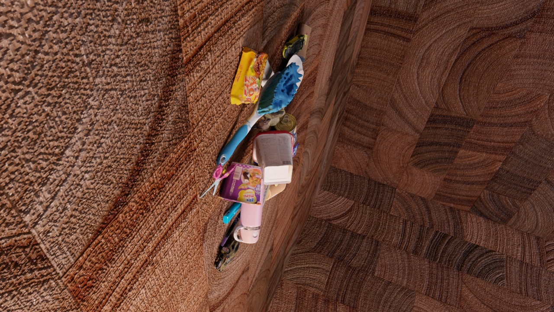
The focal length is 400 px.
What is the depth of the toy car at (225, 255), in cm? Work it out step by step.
Edges: (237, 241), (215, 268)
Physical size ≈ 10.8 cm
Size in the image = sqrt((237 - 215)^2 + (268 - 241)^2) = 35 px
Depth = focal length * physical size / size in the image = 400 * 10.8 / 35 = 123.4 cm
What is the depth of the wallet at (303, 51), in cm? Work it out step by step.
Edges: (305, 24), (301, 60)
Physical size ≈ 11.6 cm
Size in the image = sqrt((305 - 301)^2 + (60 - 24)^2) = 36 px
Depth = focal length * physical size / size in the image = 400 * 11.6 / 36 = 128.9 cm
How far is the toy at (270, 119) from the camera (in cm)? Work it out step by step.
Edges: (255, 127), (284, 110)
Physical size ≈ 9.7 cm
Size in the image = sqrt((284 - 255)^2 + (127 - 110)^2) = 34 px
Depth = focal length * physical size / size in the image = 400 * 9.7 / 34 = 114.1 cm
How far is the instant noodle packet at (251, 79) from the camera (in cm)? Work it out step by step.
Edges: (252, 49), (237, 104)
Physical size ≈ 13.1 cm
Size in the image = sqrt((252 - 237)^2 + (104 - 49)^2) = 57 px
Depth = focal length * physical size / size in the image = 400 * 13.1 / 57 = 91.9 cm
